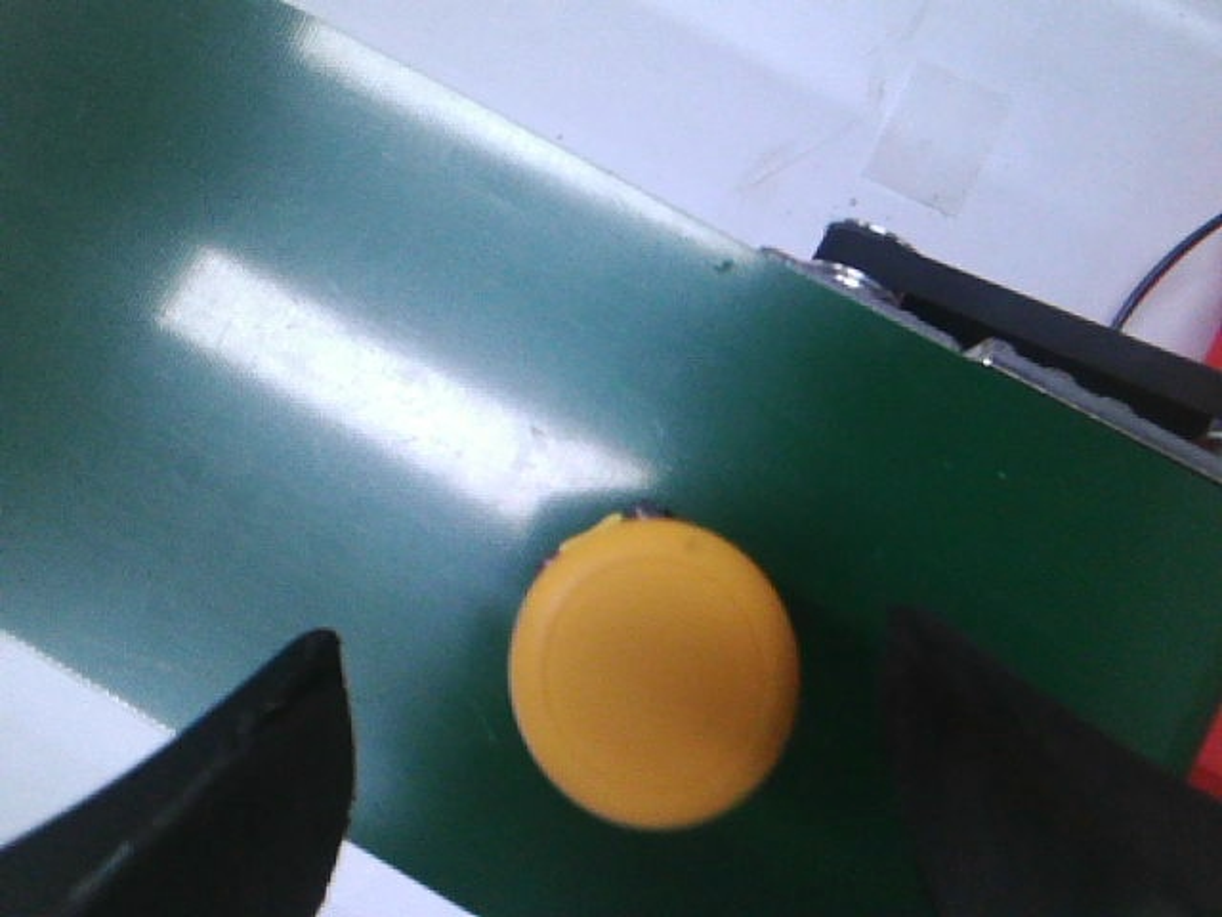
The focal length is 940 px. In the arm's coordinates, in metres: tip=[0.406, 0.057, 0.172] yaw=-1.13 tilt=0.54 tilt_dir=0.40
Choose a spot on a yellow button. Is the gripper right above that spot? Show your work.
Yellow button: pixel (652, 650)
Where the gripper would land: (623, 677)
Gap right in the image ~ 0.005 m
Gap up in the image ~ 0.003 m
Image right, in the arm's axes = (cos(yaw), sin(yaw)) = (cos(-1.13), sin(-1.13)) = (0.427, -0.904)
Image up, in the arm's axes = (-sin(yaw), cos(yaw)) = (0.904, 0.427)
Move = gap right * image right + gap up * image up = 0.005 * (0.427, -0.904) + 0.003 * (0.904, 0.427) = (0.005, -0.003) m
New position = tip + move = (0.406, 0.057) + (0.005, -0.003) = (0.411, 0.054) m
Length of the move = sqrt(0.005**2 + (-0.003)**2) = 0.006 m
Lined up (within 0.02 m)? 0.006 < 0.02, so yes
